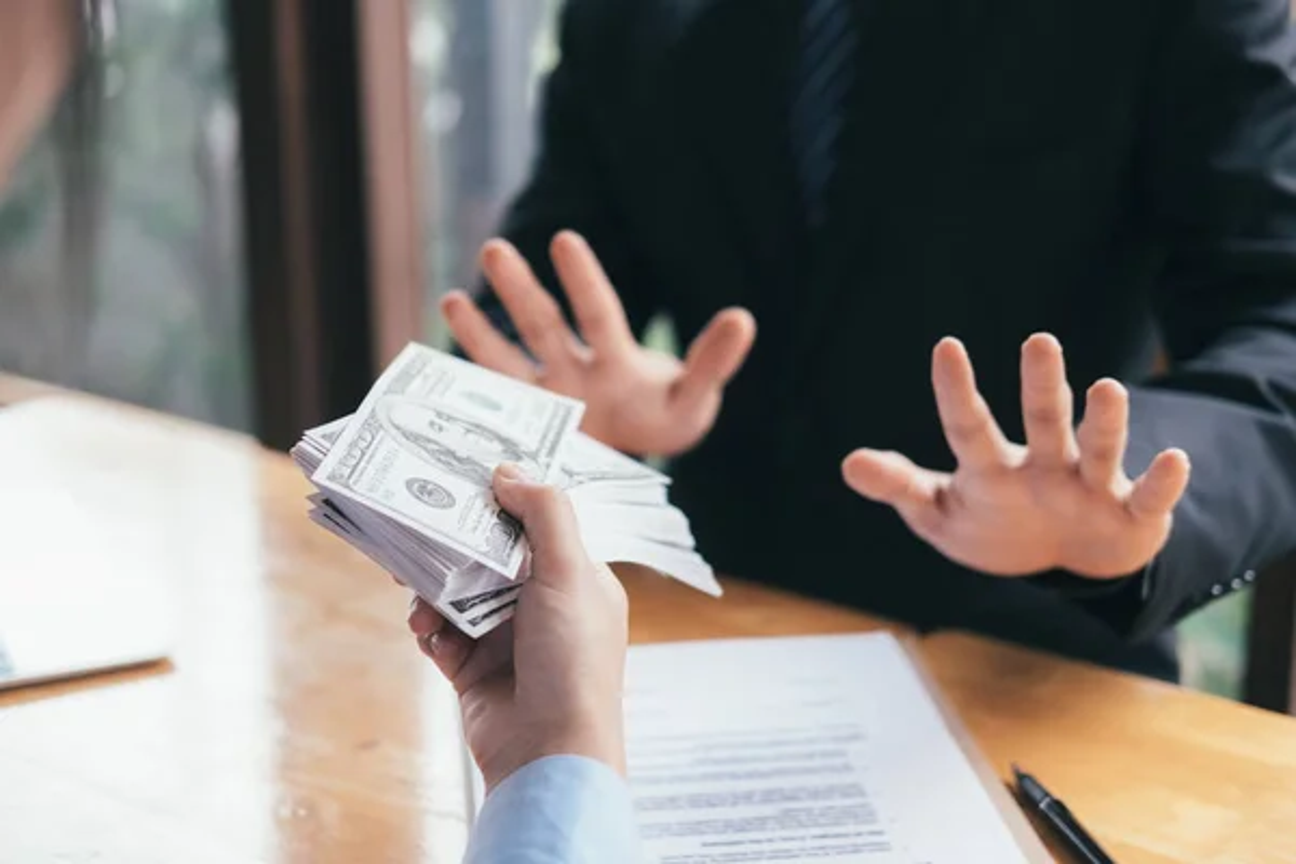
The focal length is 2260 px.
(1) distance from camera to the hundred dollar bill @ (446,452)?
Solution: 94.3 cm
